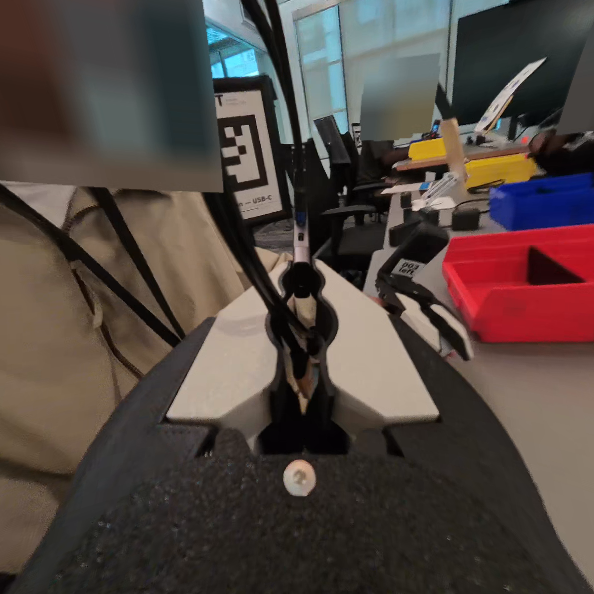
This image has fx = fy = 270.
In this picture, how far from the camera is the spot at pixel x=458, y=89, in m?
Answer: About 2.886 m.
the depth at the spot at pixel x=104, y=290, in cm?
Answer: About 27.2 cm.
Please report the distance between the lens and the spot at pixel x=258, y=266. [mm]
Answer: About 79 mm.
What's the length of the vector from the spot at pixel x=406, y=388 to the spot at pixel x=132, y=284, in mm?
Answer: About 302 mm.
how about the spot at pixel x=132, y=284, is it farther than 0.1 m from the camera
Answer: Yes.
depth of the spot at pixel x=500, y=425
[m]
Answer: About 0.061 m.
